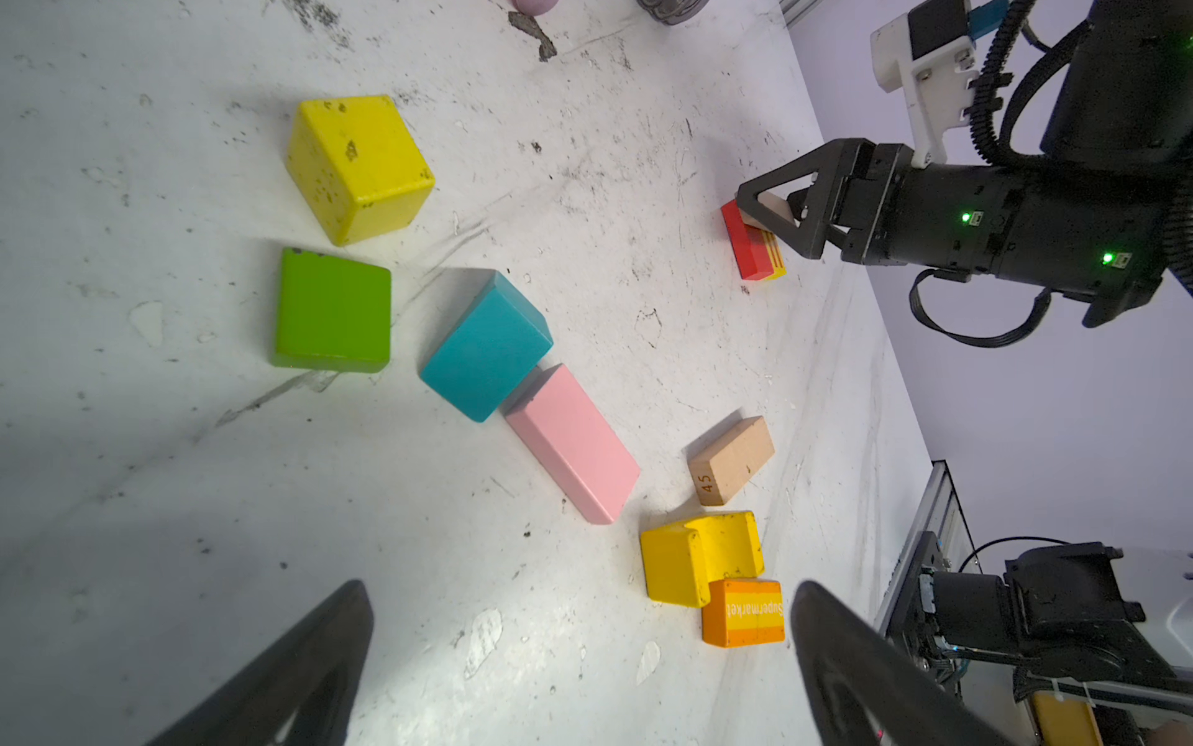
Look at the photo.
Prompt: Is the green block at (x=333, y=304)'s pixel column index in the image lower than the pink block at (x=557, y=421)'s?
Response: yes

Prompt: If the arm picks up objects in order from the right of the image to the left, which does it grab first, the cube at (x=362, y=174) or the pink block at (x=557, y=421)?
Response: the pink block

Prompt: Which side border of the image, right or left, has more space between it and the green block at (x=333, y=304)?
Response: right

